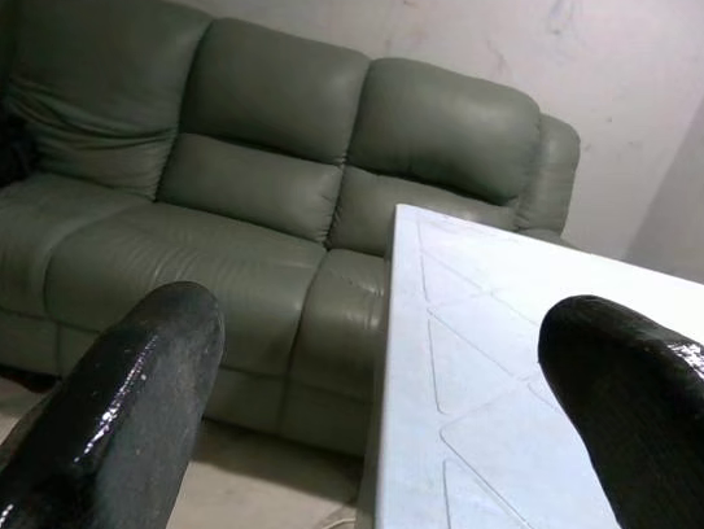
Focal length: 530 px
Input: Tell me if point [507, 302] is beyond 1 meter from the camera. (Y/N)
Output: N.
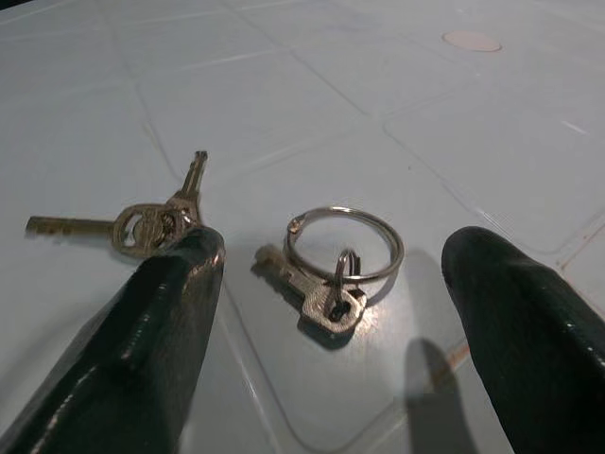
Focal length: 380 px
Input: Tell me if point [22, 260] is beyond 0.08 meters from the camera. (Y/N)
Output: Y.
